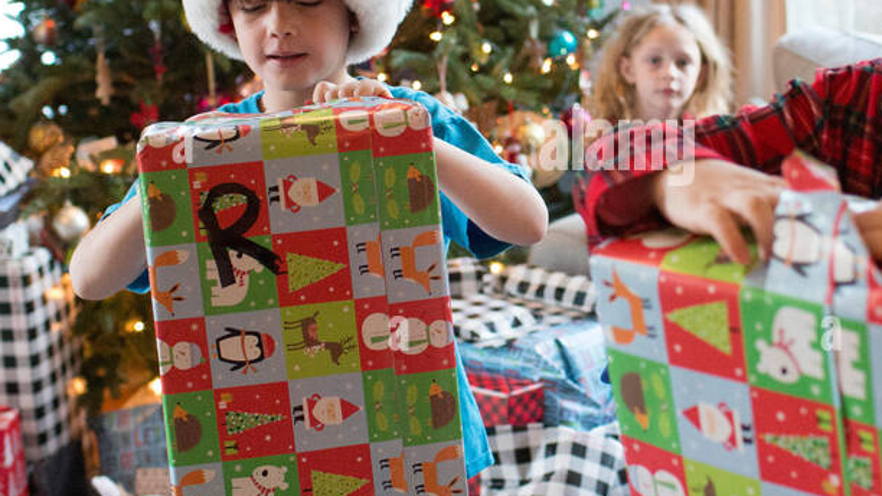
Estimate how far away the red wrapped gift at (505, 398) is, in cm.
296.3
